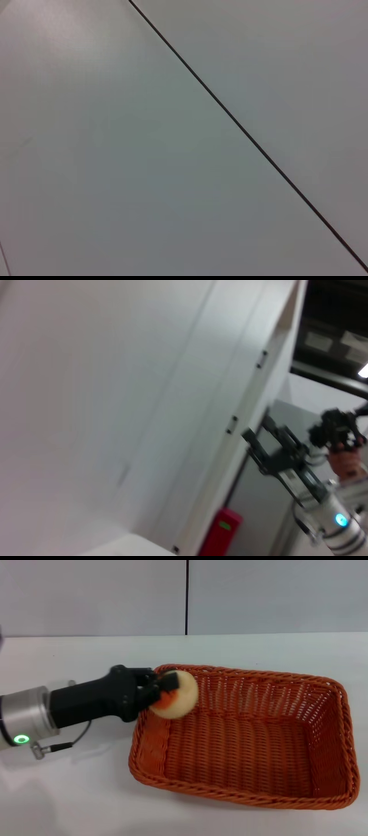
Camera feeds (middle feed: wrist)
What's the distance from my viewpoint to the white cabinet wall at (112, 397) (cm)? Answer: 47.9 centimetres
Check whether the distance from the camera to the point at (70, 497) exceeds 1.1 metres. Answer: No
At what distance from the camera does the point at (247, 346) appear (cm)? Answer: 115.8 centimetres
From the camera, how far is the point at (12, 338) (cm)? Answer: 28.8 centimetres
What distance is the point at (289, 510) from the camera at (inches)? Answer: 129.9 inches
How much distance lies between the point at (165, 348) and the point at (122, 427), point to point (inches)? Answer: 5.4 inches
